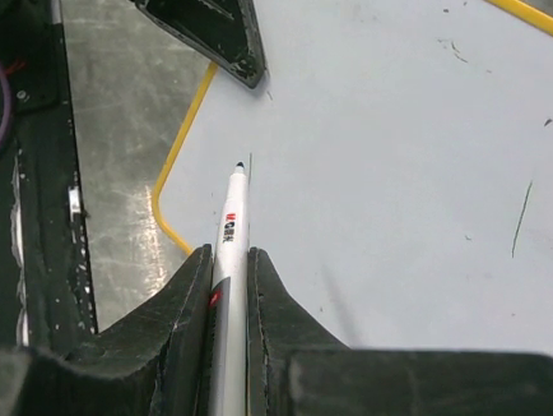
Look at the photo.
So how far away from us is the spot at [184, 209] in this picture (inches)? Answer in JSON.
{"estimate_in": 12.4}
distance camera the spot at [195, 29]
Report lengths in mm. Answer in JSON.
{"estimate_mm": 276}
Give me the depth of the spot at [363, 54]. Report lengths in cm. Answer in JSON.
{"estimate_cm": 24.1}
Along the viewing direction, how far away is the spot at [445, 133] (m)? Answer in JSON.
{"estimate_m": 0.228}
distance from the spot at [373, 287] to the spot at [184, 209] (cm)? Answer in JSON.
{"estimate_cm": 12.9}
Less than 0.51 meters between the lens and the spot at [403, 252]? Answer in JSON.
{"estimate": true}
